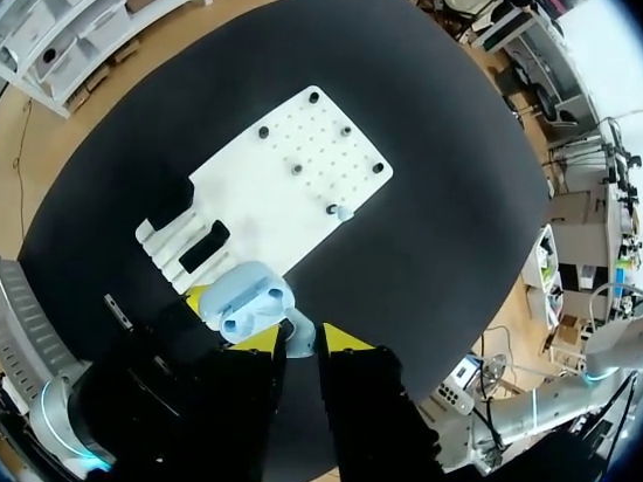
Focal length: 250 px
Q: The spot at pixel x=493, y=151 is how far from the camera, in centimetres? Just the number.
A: 35.2
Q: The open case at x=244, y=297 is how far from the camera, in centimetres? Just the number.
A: 13.0
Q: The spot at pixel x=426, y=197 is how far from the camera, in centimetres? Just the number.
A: 31.7
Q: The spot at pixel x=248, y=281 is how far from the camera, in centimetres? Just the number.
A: 13.3
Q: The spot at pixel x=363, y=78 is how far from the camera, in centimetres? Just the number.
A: 29.7
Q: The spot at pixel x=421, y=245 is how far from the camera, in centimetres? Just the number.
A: 31.7
